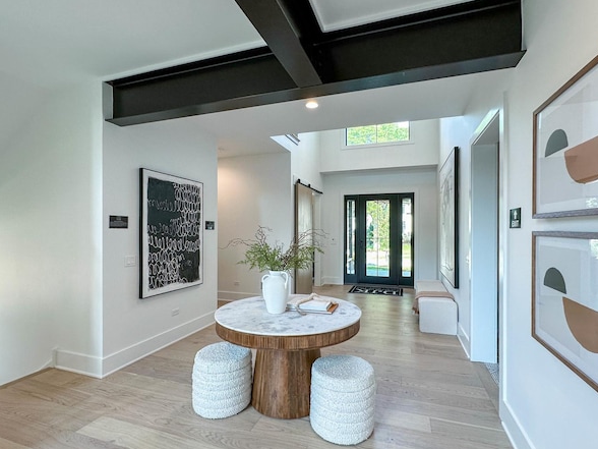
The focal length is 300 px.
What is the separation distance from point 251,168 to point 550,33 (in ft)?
14.9

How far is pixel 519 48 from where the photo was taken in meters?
1.77

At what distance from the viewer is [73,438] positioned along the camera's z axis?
1.91 m

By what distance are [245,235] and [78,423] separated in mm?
3693

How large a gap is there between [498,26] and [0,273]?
190 inches

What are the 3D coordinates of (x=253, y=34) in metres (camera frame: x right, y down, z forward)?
(-0.31, -1.29, 2.06)

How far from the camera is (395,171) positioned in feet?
22.9

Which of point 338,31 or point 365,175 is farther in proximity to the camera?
point 365,175

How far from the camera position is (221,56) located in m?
2.34

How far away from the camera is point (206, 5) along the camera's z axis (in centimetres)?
180

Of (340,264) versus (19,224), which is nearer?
(19,224)

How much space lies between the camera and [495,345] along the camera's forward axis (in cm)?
292

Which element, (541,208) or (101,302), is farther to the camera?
(101,302)

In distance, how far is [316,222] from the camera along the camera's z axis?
288 inches

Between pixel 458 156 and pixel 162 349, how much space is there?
416 cm

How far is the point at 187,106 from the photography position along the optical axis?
100 inches

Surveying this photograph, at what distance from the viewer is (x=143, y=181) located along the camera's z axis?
3056mm

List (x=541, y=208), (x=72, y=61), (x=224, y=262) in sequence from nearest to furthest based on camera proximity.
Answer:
(x=541, y=208) → (x=72, y=61) → (x=224, y=262)

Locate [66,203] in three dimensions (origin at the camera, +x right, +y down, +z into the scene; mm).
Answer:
(-2172, -199, 2842)

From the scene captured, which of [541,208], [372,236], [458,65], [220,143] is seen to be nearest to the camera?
[541,208]

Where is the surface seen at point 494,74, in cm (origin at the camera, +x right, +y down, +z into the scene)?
(147, -112, 227)

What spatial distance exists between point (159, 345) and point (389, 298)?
4.05 metres

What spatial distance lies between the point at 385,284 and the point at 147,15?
664 centimetres
